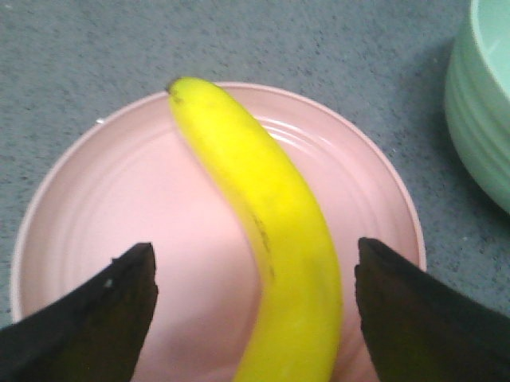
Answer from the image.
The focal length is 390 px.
Of the two objects the banana at (292, 344) and the bowl at (476, 93), the farther one from the fingertips is the bowl.
From the banana at (292, 344), the spot where the pink plate at (128, 185) is lies, in the camera's frame, 88 mm to the left, 61 mm up and 74 mm forward.
